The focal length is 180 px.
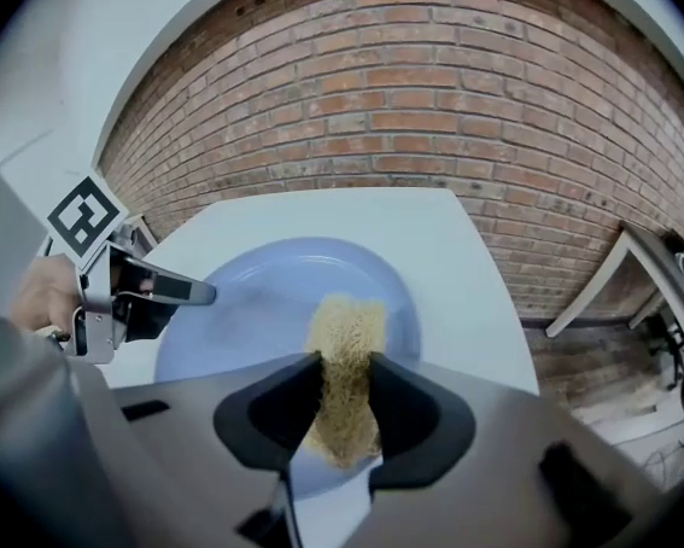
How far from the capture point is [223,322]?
0.619 ft

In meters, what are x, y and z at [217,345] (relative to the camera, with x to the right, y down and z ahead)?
(-0.133, 0.078, 0.168)

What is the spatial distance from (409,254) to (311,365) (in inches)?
8.06

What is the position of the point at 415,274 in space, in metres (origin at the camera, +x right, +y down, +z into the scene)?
(0.091, 0.001, 0.216)

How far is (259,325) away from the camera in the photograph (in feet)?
0.605

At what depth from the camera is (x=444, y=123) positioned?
35.4 cm

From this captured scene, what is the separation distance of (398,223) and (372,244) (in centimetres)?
7.6

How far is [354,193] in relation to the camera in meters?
0.434

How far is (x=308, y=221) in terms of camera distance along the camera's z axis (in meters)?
0.357

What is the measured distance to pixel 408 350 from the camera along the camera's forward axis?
0.137m

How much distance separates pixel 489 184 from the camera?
0.420 meters

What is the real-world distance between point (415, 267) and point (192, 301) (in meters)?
0.268

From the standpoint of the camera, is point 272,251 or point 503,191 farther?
point 503,191

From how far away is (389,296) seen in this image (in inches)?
6.89

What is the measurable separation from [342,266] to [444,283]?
12.4cm

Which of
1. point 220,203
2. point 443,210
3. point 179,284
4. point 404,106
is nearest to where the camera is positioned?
point 179,284

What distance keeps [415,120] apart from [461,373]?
1.830 feet

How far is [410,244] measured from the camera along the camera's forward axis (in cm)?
26.0

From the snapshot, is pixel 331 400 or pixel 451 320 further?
pixel 451 320

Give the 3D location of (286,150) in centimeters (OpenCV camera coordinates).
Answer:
(-18.7, -41.2, 52.2)

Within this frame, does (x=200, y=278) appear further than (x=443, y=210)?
No

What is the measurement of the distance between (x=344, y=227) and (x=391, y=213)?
3.96 inches

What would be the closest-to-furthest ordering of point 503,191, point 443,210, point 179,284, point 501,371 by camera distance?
point 501,371
point 179,284
point 443,210
point 503,191
